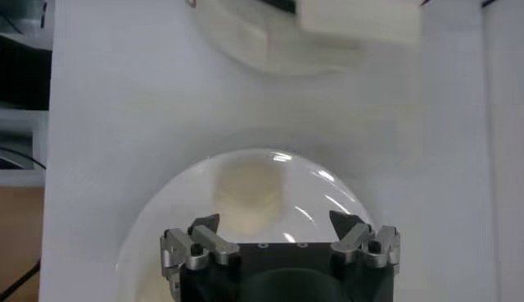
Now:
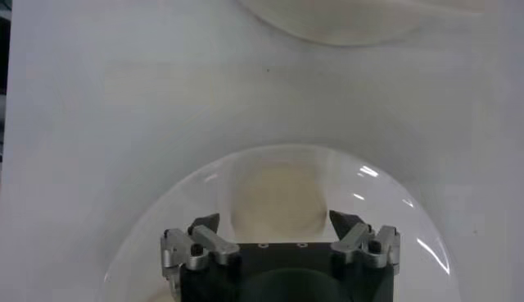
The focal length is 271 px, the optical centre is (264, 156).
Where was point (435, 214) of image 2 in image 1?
[375, 204]
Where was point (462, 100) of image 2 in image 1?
[392, 115]
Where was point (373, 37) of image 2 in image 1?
[321, 69]
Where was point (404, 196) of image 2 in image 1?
[345, 190]
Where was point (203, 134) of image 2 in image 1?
[191, 148]
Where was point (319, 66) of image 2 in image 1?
[279, 93]
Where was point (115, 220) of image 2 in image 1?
[126, 215]
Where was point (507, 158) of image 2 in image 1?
[429, 159]
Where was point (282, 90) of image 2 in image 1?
[251, 112]
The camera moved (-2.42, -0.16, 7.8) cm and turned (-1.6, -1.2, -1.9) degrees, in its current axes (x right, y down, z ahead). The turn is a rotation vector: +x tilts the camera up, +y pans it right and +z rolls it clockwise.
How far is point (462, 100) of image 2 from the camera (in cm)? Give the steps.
In image 1: (392, 115)
Lens distortion: small
Without the rotation = (392, 115) rotated by (1.6, 1.2, 1.9) degrees = (401, 111)
Parallax in x = 401 − 462 = -61 px
Pixels from centre = 401 − 264 = 137 px
Depth = (focal length × move right − pixels from centre × move ahead) / parallax = (271 × (-2.42) − 137 × 7.8) / (-61) = (-655.82 − 1068.6) / (-61) = -1724.42 / (-61) = 28.3 cm
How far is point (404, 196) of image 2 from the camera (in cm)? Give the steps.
In image 1: (345, 190)
Lens distortion: small
Without the rotation = (345, 190) rotated by (1.6, 1.2, 1.9) degrees = (350, 185)
Parallax in x = 350 − 404 = -54 px
Pixels from centre = 350 − 264 = 86 px
Depth = (focal length × move right − pixels from centre × move ahead) / parallax = (271 × (-2.42) − 86 × 7.8) / (-54) = (-655.82 − 670.8) / (-54) = -1326.62 / (-54) = 24.6 cm
